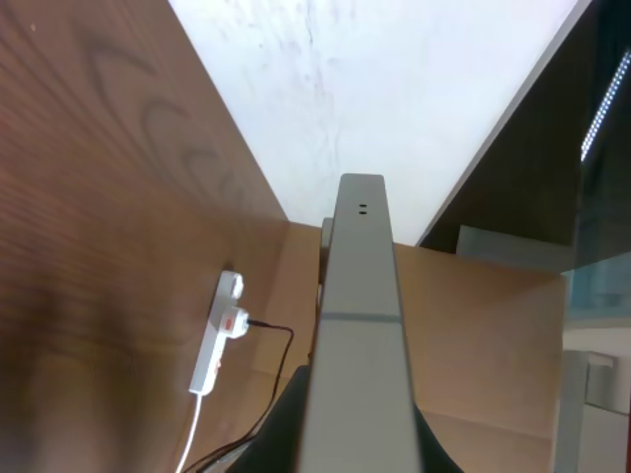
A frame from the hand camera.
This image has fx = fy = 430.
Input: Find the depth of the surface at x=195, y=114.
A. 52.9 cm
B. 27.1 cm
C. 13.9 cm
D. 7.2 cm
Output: A
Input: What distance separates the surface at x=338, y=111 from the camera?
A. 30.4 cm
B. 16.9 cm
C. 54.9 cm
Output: C
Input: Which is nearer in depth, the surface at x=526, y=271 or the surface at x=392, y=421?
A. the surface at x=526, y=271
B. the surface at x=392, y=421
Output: B
